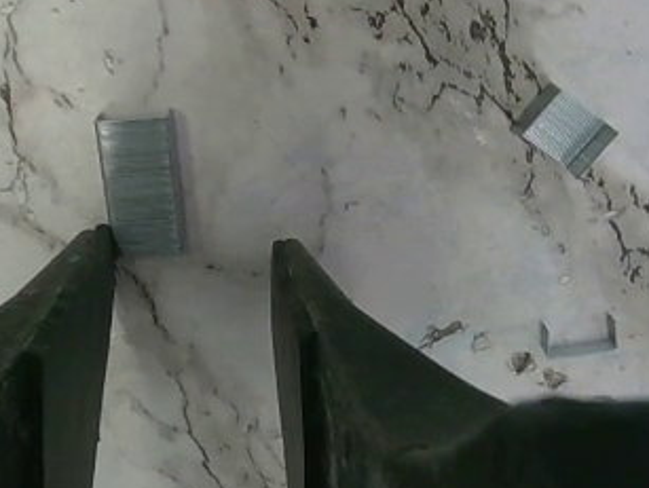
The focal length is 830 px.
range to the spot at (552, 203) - 6.0 inches
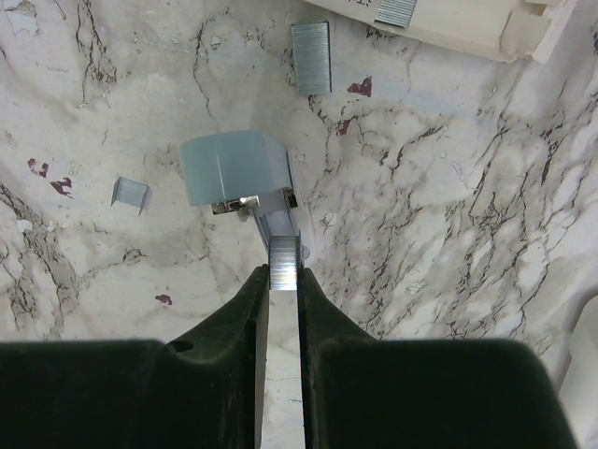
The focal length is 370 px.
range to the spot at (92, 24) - 4.9 inches
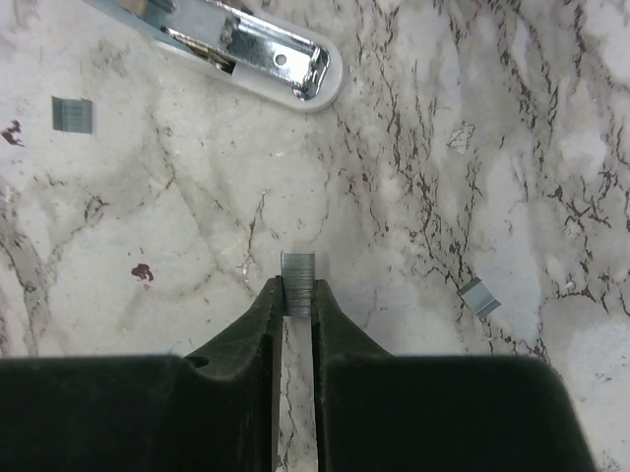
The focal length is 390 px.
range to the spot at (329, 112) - 5.9 inches
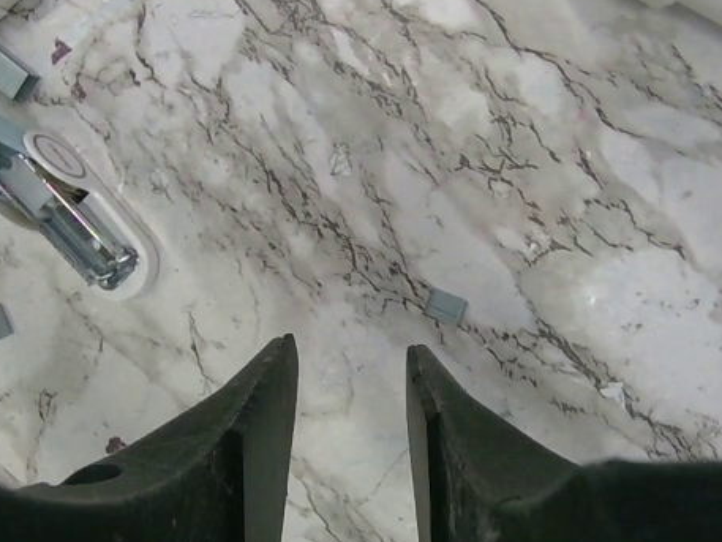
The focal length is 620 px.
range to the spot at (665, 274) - 8.0 inches
